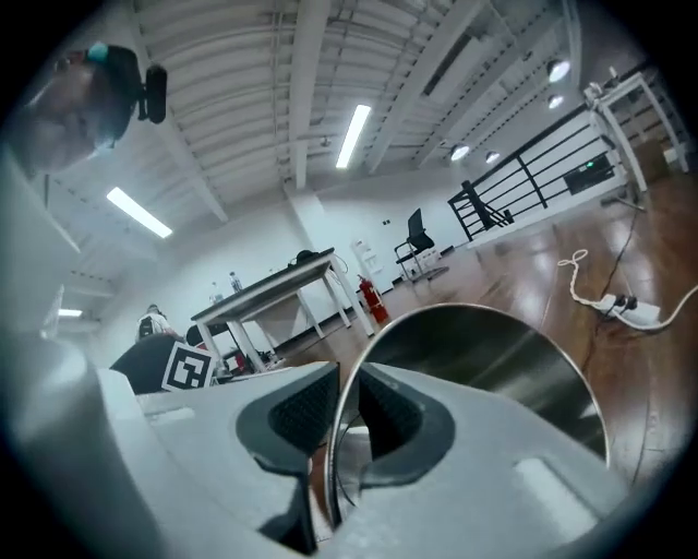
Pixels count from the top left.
excess range of the surface at x=405, y=131 relative to the surface at x=268, y=164 ... 0.65 m
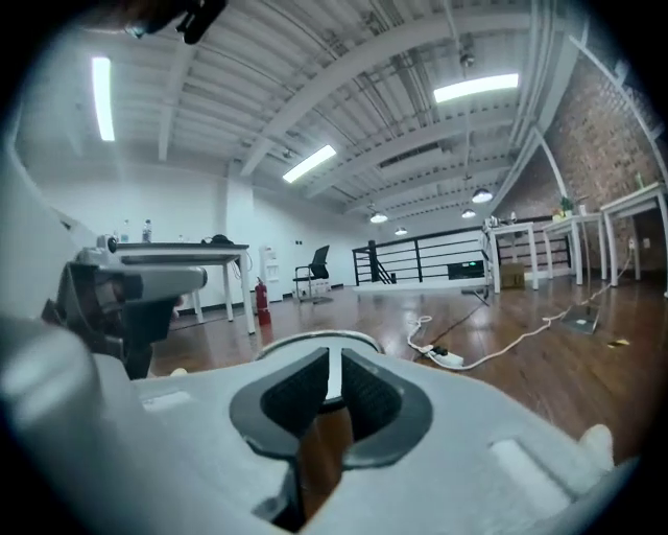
excess range of the surface at x=244, y=230 relative to the surface at x=328, y=310 ... 0.85 m
